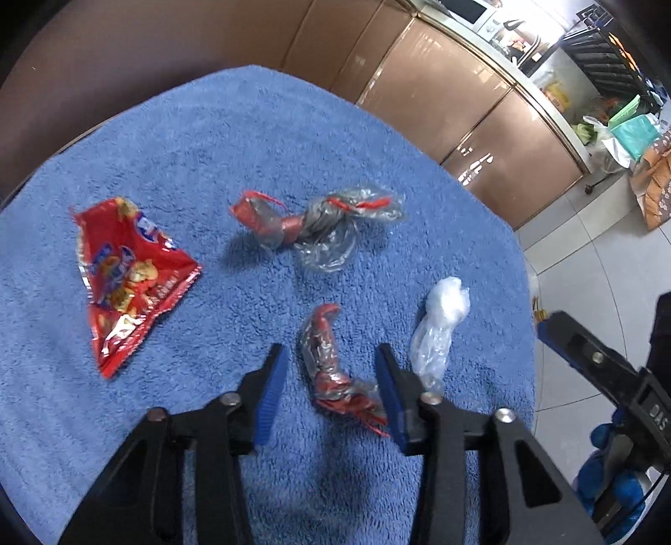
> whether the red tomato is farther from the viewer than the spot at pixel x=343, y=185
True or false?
Not in the image
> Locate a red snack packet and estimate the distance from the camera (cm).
x=130, y=277, 10.7 cm
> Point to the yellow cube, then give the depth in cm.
No yellow cube visible
